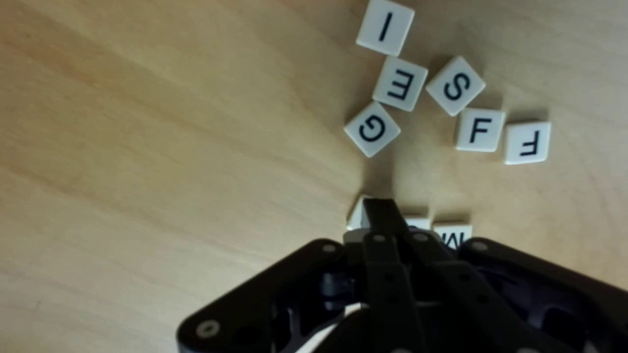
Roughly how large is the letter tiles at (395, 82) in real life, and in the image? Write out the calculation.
Real span ~ 1.9 cm
Opposite edges: (378, 76), (420, 91)
Span in the image = sqrt((420 - 378)**2 + (91 - 76)**2) = 45 px
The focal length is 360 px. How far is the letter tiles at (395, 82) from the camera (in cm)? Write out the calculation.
Depth = focal length * real span / span in the image = 360 * 1.9 / 45 = 15.2 cm
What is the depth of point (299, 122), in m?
0.158
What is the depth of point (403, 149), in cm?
16.4
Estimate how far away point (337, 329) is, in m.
0.088
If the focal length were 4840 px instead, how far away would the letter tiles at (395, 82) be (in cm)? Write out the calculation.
Depth = focal length * real span / span in the image = 4840 * 1.9 / 45 = 204.4 cm
